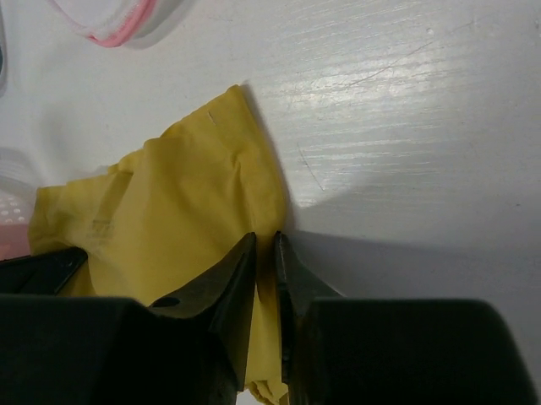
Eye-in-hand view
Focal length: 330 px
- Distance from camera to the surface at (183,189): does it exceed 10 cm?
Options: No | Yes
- Yes
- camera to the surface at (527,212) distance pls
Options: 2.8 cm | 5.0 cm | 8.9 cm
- 8.9 cm
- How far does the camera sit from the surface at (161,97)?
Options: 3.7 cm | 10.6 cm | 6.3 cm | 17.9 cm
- 17.9 cm
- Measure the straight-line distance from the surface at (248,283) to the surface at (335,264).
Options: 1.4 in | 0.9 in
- 1.4 in
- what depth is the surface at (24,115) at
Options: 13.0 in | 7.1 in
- 13.0 in
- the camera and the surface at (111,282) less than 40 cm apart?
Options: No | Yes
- Yes
